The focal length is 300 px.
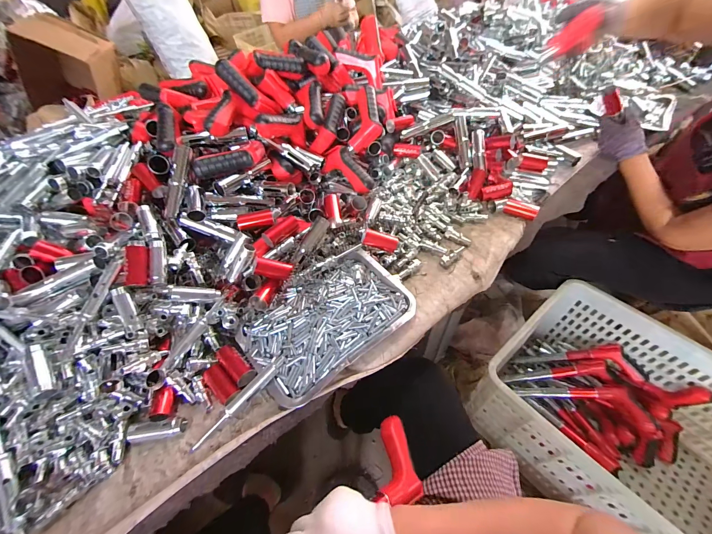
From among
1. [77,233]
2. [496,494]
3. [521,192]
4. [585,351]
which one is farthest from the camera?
[585,351]

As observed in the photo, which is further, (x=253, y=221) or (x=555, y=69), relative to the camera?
(x=555, y=69)

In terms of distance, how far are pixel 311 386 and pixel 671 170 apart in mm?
869

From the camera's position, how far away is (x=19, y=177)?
20.60 inches

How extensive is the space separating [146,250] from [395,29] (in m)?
0.846

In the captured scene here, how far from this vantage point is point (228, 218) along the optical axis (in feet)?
1.940

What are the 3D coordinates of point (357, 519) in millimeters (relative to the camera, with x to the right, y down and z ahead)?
(1, 279, 337)

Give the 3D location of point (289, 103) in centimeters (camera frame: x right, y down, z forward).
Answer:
(-14.4, -35.2, 65.6)

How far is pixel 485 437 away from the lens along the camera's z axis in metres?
0.875

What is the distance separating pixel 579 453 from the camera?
0.613 m

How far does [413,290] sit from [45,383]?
0.528 meters

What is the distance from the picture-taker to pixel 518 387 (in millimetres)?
951

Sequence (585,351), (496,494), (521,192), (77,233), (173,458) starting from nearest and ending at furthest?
(173,458)
(496,494)
(77,233)
(521,192)
(585,351)

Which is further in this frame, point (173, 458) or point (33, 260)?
point (33, 260)

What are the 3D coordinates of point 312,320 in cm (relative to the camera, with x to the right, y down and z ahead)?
(-6.6, 8.2, 47.0)

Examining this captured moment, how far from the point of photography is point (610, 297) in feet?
2.666

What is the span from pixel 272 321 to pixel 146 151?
426 millimetres

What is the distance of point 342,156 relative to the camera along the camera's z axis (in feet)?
2.111

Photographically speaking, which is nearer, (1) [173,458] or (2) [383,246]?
(1) [173,458]

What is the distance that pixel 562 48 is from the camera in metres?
0.515

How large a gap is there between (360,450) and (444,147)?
0.842 metres

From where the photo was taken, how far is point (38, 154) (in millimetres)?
533

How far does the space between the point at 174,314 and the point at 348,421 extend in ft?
1.863
